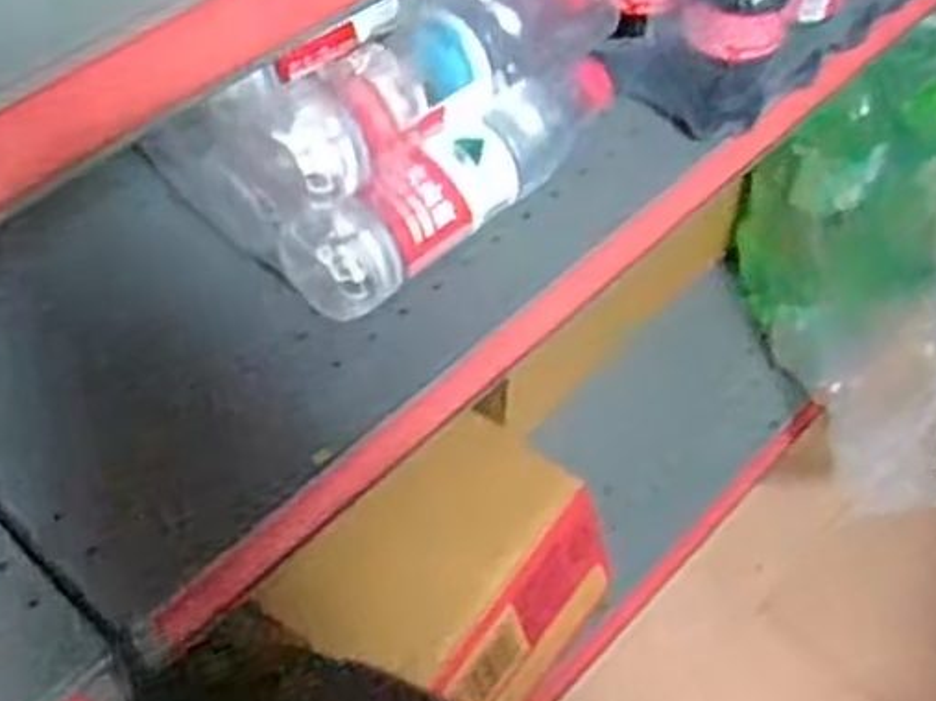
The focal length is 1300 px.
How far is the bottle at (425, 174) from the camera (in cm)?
72.4
